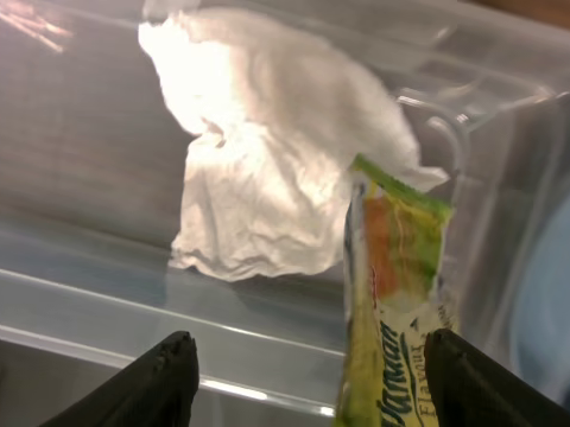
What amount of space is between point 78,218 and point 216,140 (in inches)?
3.83

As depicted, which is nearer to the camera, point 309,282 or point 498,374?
point 498,374

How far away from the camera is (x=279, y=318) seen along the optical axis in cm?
22.9

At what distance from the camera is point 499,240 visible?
21.5 centimetres

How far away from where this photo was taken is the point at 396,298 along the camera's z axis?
13.6cm

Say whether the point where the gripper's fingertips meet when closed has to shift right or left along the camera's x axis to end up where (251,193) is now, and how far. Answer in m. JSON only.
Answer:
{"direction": "left", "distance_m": 0.022}

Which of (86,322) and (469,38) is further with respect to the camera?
(86,322)

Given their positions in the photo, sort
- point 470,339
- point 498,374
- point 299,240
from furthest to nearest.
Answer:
point 470,339, point 299,240, point 498,374

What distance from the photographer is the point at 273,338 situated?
0.758ft

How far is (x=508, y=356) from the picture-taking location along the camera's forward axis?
0.735 feet

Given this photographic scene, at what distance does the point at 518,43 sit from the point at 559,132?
54 mm

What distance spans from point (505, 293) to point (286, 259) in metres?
0.131

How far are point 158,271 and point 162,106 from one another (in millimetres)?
95

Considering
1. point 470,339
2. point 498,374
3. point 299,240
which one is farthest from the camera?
point 470,339

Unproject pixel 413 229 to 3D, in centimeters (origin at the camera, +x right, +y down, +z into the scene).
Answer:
(5.4, 0.7, 15.9)

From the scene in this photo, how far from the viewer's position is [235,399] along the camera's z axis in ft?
0.791

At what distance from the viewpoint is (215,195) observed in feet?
0.685

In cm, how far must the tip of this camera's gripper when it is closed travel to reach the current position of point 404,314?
5.3

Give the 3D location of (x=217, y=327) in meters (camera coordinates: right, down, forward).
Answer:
(-0.040, 0.069, 0.233)

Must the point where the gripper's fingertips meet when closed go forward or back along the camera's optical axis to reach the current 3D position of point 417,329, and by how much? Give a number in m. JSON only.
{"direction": "forward", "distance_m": 0.036}

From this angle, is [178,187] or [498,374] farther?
[178,187]

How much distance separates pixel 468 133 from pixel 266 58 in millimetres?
117

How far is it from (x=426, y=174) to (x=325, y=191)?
0.052 metres

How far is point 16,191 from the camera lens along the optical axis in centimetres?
23.3

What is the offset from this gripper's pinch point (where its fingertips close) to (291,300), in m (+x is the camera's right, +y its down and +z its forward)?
(-0.001, 0.017, 0.132)

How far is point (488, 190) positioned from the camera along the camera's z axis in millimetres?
211

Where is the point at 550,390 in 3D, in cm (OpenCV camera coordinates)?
(16.3, 10.9, 22.4)
